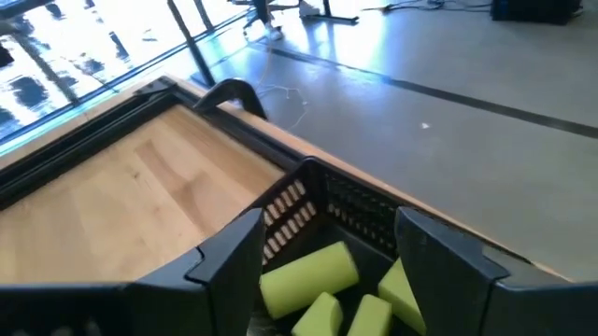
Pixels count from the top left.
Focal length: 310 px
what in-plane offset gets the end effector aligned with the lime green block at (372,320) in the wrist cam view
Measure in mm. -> 25 mm right, 77 mm down
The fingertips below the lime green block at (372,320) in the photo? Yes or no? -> No
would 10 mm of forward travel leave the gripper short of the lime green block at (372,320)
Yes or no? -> Yes
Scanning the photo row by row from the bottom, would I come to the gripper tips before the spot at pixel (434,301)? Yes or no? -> No
